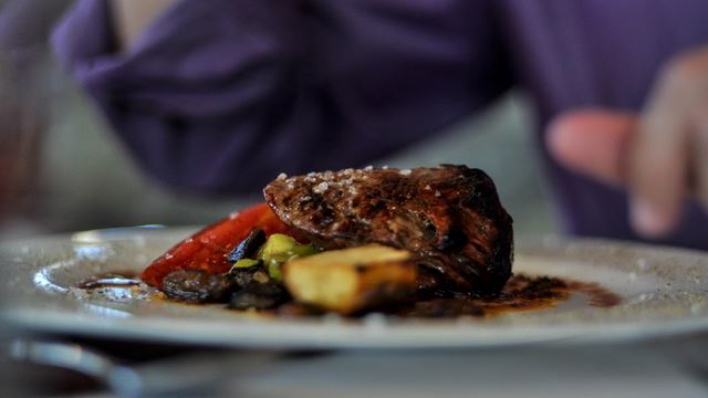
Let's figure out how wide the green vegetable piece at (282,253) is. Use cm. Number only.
1.7
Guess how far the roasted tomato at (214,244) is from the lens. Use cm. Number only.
54.9
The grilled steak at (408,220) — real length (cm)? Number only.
9.4
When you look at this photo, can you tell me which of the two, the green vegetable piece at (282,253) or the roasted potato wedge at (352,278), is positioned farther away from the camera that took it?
green vegetable piece
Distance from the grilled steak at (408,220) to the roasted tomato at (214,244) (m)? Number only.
0.089
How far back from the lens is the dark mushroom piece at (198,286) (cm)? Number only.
48.9
